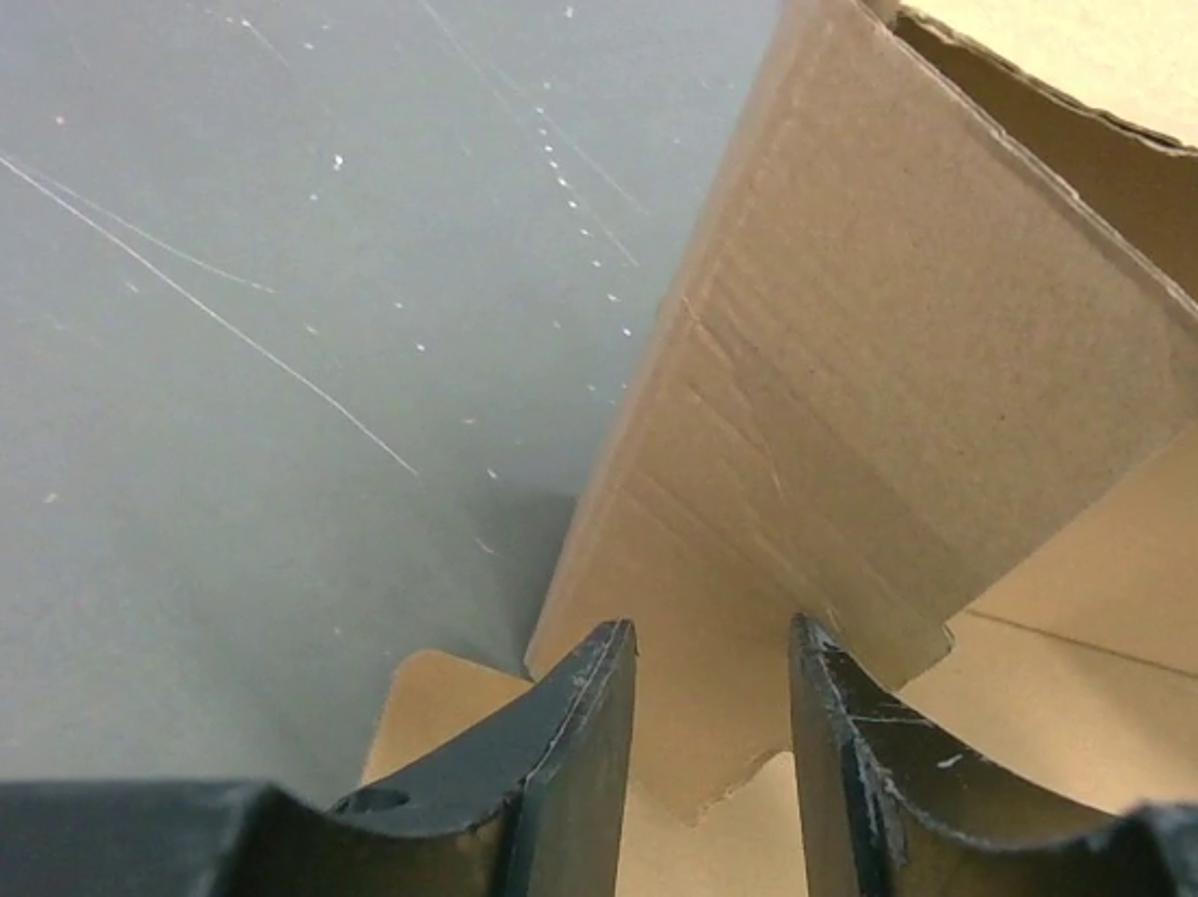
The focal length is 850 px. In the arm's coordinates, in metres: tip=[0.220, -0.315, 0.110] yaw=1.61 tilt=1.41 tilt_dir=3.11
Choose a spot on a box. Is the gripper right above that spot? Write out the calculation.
Box: pixel (980, 401)
Spot straight below the gripper: (576, 758)
Error right in the picture ≈ 0.012 m
Error up in the picture ≈ 0.010 m
Picture right, in the arm's axes = (cos(yaw), sin(yaw)) = (cos(1.61), sin(1.61)) = (-0.039, 0.999)
Picture up, in the arm's axes = (-sin(yaw), cos(yaw)) = (-0.999, -0.039)
Move = error right × picture right + error up × picture up = 0.012 × (-0.039, 0.999) + 0.010 × (-0.999, -0.039) = (-0.010, 0.012) m
Goal = tip + move = (0.220, -0.315) + (-0.010, 0.012) = (0.210, -0.303) m
Distance to move = √((-0.010)² + 0.012²) = 0.016 m
Lined up (within 0.02 m)? 0.016 < 0.02, so yes
